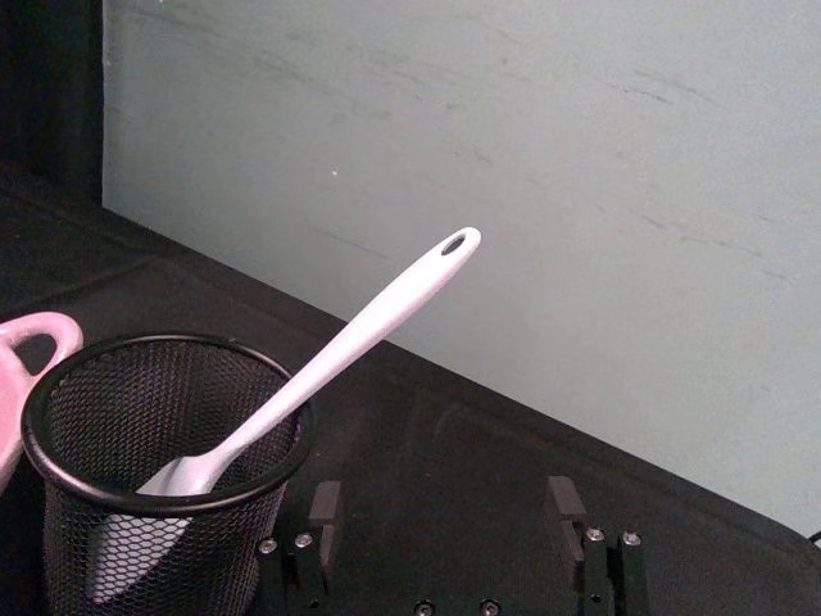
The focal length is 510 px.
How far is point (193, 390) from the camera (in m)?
0.21
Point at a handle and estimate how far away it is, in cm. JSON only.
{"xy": [434, 268], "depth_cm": 18.3}
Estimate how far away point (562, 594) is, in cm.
30.0
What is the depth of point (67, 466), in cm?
13.7
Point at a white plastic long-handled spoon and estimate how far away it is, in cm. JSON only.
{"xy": [189, 475], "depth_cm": 18.6}
